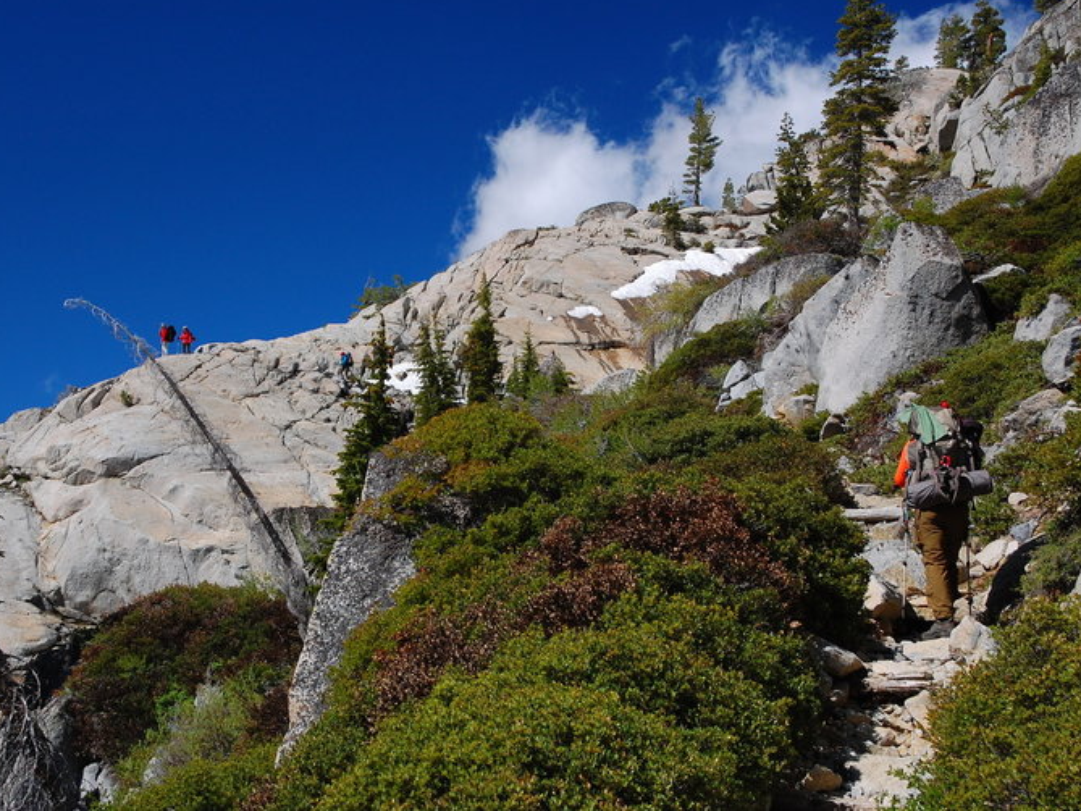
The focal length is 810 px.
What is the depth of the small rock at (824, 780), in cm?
623.8
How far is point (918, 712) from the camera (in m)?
6.854
